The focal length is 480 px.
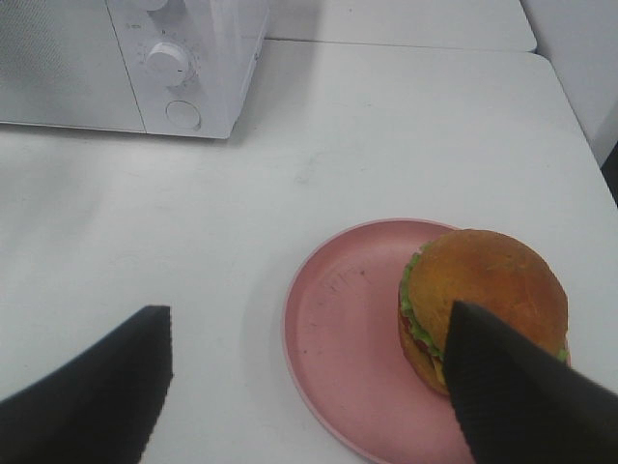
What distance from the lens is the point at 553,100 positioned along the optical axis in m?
0.611

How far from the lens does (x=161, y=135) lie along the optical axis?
55.8 cm

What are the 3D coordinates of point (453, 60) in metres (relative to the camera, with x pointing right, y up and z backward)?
(0.199, 0.210, -0.669)

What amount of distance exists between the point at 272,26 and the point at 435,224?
44.2 centimetres

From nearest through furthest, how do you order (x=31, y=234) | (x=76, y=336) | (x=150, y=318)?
(x=150, y=318) → (x=76, y=336) → (x=31, y=234)

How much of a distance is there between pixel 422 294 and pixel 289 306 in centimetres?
11.4

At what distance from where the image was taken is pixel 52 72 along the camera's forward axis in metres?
0.487

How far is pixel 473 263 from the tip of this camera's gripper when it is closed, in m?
0.220

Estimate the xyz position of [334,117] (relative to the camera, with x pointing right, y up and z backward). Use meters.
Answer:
(0.031, 0.116, -0.584)

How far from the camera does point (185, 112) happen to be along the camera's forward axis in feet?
1.660

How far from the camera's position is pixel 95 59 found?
471 mm

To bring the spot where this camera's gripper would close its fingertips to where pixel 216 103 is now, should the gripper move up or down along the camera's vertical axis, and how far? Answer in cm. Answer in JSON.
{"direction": "up", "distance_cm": 14.3}

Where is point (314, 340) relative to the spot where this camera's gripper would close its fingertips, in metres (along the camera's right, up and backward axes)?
(0.004, -0.071, -0.265)

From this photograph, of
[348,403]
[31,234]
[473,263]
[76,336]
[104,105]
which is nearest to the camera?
[473,263]

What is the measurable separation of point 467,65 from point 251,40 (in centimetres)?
29.4

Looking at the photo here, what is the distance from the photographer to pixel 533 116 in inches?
23.21

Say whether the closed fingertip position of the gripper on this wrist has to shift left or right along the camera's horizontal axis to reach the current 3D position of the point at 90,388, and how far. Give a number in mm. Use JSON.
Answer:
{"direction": "left", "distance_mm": 36}

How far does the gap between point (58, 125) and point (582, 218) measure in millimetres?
562

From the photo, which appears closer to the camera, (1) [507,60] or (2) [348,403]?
(2) [348,403]

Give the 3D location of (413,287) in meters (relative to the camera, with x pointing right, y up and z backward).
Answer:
(0.073, -0.052, -0.339)

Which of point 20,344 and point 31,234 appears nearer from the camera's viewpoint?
point 20,344

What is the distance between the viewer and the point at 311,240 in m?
0.461

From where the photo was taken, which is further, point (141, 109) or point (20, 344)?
point (141, 109)

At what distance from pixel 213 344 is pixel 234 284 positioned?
0.058 meters

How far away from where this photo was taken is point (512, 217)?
482 millimetres

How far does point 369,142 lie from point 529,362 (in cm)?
48.0

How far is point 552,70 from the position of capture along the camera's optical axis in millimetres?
657
